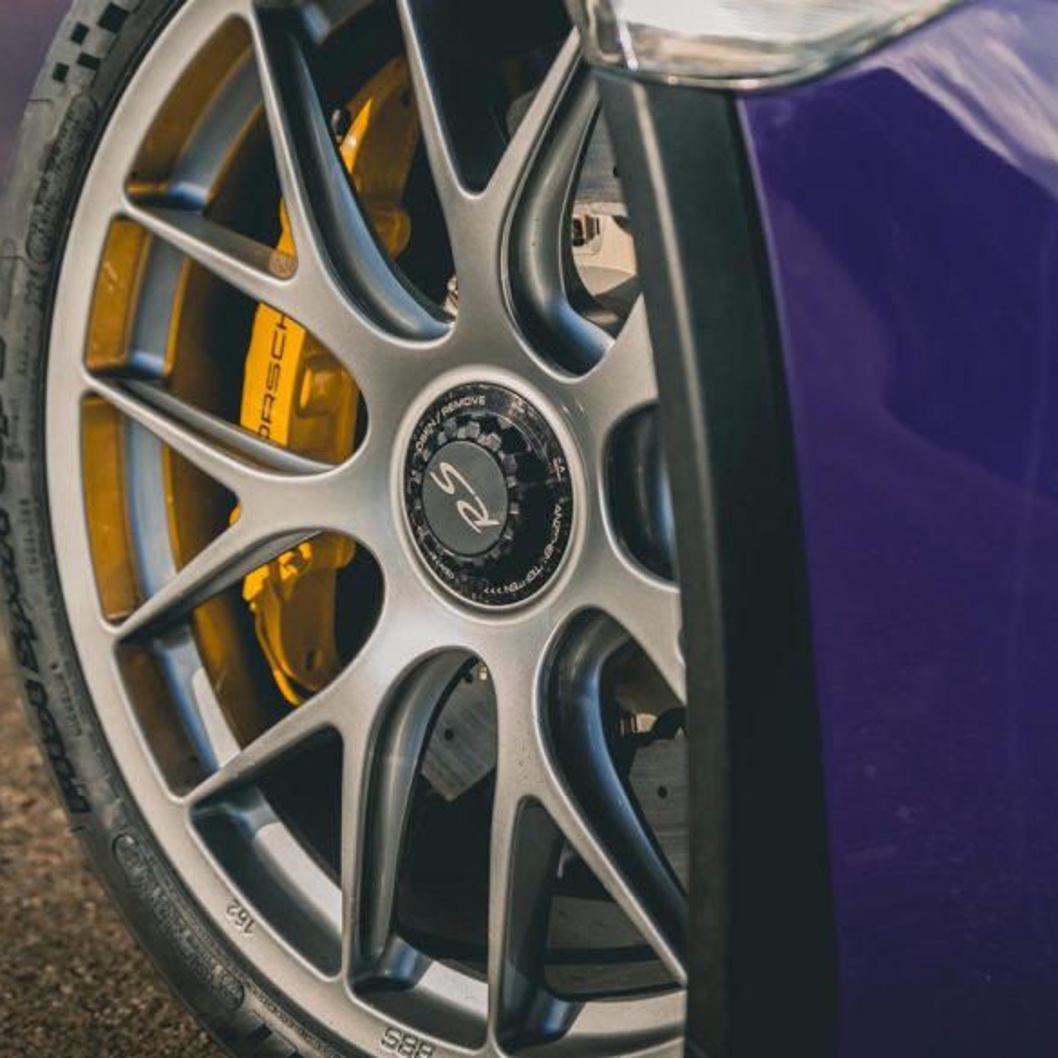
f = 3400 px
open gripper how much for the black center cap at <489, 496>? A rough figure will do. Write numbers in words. Ten centimetres.
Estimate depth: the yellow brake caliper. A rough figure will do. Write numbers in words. One hundred seventy-three centimetres.
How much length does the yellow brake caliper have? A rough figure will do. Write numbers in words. Thirty-two centimetres.
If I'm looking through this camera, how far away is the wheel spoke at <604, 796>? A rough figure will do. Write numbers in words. One hundred fifty-four centimetres.
